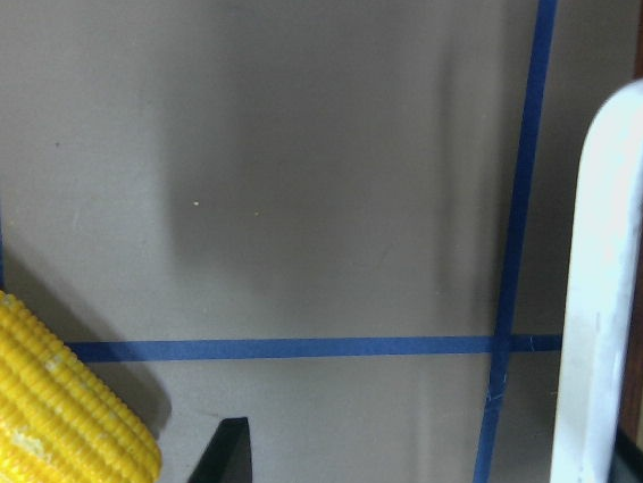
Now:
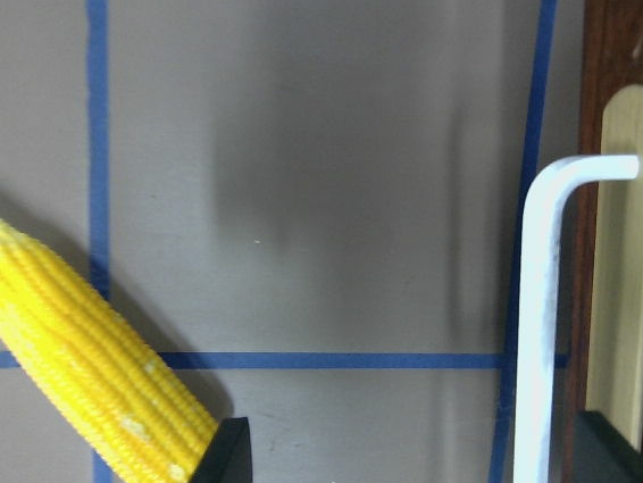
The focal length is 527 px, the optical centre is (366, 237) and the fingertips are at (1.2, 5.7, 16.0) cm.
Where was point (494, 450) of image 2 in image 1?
[481, 445]
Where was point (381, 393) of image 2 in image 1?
[351, 385]
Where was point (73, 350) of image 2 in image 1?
out of view
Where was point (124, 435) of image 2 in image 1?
[17, 454]
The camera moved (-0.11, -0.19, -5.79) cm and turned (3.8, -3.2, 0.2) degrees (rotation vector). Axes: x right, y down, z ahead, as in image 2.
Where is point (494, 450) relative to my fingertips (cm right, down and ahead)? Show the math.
Same point in image 1: (481, 445)
Lens distortion: small
With the camera's turn undone = (481, 445) rotated by (-3.8, 3.2, -0.2) degrees = (517, 489)
Shift in y = 489 - 450 = 39 px
Pixels from centre = 489 - 237 = 252 px
Depth = (focal length * move down - pixels from centre * move ahead) / shift = (527 * (-0.19) - 252 * (-5.79)) / 39 = (-100.13 - (-1459.08)) / 39 = 1358.95 / 39 = 34.8 cm
Right of the camera = (x - centre x) * depth / focal length = (494 - 366) * 34.8 / 527 = 8.5 cm
Down from the camera = (y - centre y) * depth / focal length = (450 - 237) * 34.8 / 527 = 14.1 cm
From the fingertips = (right, down, depth) - fingertips = (8.5, 14.1, 34.8) - (1.2, 5.7, 16.0) = (7.3, 8.4, 18.8) cm
Is that point where the fingertips would close? no
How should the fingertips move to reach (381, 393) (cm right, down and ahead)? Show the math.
Same point in image 1: (351, 385)
Lens distortion: small
With the camera's turn undone = (351, 385) rotated by (-3.8, 3.2, -0.2) degrees = (381, 423)
Shift in y = 423 - 393 = 30 px
Pixels from centre = 423 - 237 = 186 px
Depth = (focal length * move down - pixels from centre * move ahead) / shift = (527 * (-0.19) - 186 * (-5.79)) / 30 = (-100.13 - (-1076.94)) / 30 = 976.81 / 30 = 32.6 cm
Right of the camera = (x - centre x) * depth / focal length = (381 - 366) * 32.6 / 527 = 0.9 cm
Down from the camera = (y - centre y) * depth / focal length = (393 - 237) * 32.6 / 527 = 9.7 cm
From the fingertips = (right, down, depth) - fingertips = (0.9, 9.7, 32.6) - (1.2, 5.7, 16.0) = (-0.3, 4.0, 16.6) cm
Is that point where the fingertips would close? no
